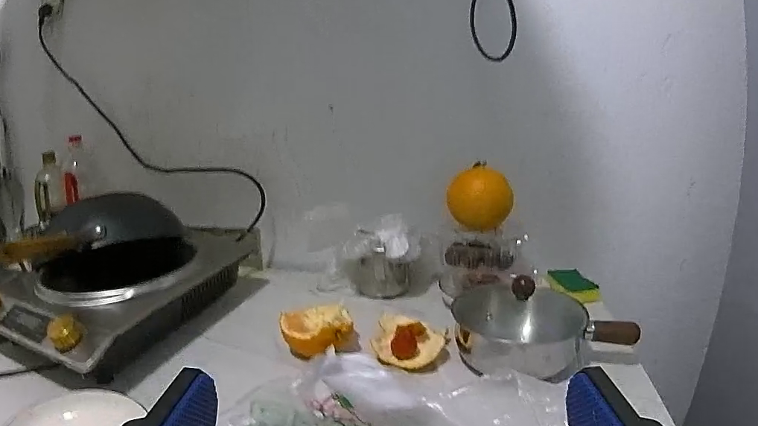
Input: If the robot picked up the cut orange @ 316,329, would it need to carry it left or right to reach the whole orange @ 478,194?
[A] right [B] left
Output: [A]
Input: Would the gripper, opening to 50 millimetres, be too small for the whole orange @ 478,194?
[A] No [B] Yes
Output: [B]
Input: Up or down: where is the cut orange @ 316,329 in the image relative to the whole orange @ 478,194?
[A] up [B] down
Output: [B]
